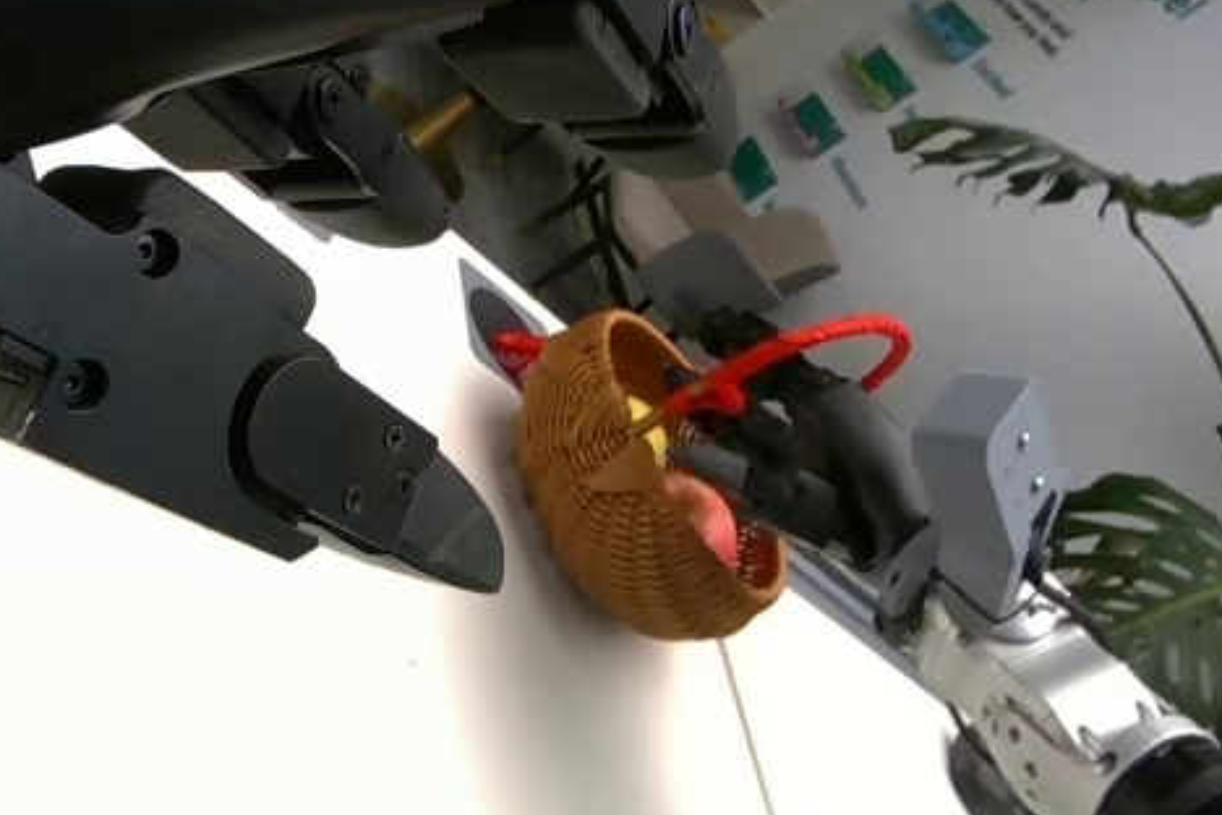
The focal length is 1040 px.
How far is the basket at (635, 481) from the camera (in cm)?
54.1
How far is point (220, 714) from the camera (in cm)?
31.9
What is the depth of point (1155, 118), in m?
2.855
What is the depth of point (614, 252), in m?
3.201
